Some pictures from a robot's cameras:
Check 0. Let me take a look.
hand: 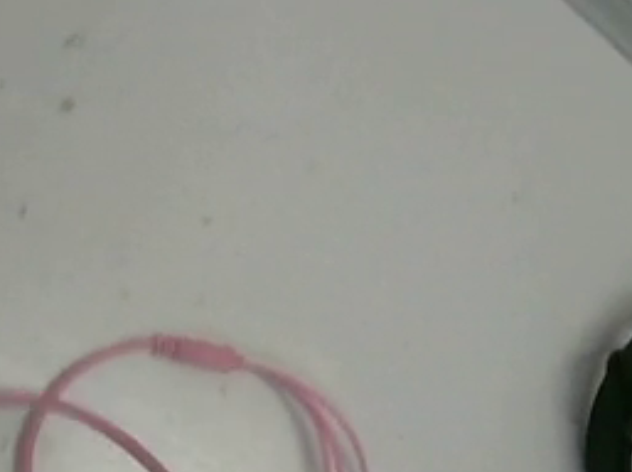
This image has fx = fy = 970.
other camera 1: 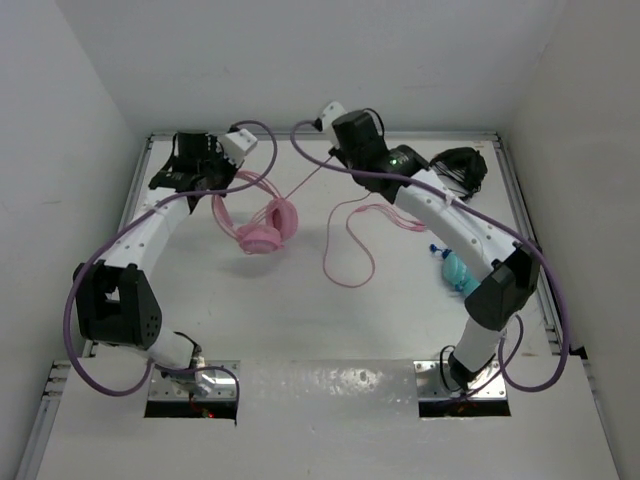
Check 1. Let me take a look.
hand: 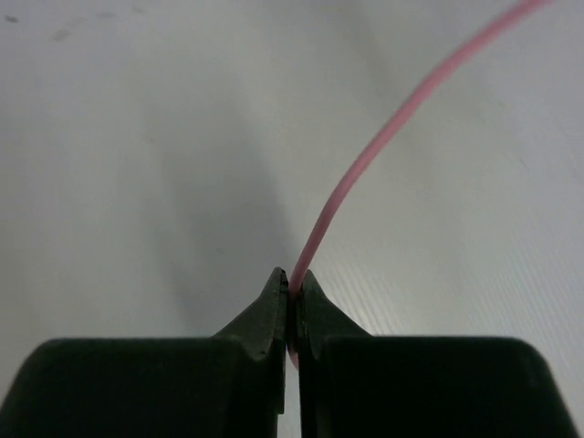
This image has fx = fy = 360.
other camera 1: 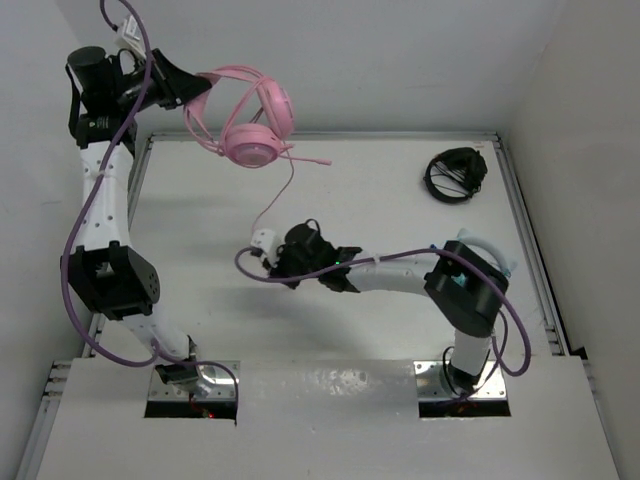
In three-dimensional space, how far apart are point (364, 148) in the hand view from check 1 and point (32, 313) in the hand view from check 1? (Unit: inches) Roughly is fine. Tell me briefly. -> ~9 inches
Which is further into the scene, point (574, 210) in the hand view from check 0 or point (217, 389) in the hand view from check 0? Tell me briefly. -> Point (574, 210) in the hand view from check 0 is further.
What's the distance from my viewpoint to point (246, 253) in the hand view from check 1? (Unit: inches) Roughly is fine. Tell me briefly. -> About 9 inches.
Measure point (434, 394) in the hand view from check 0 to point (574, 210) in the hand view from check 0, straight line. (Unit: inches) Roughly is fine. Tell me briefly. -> Best guess: 5 inches.
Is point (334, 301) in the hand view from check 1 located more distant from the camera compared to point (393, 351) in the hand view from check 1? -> Yes.
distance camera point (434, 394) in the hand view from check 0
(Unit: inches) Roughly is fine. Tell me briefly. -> Somewhere near 18 inches.
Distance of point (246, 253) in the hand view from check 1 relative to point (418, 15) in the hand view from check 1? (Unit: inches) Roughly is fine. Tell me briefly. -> The distance is about 8 inches.
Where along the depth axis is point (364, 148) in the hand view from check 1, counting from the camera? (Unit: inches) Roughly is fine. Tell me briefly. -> 9 inches or so.
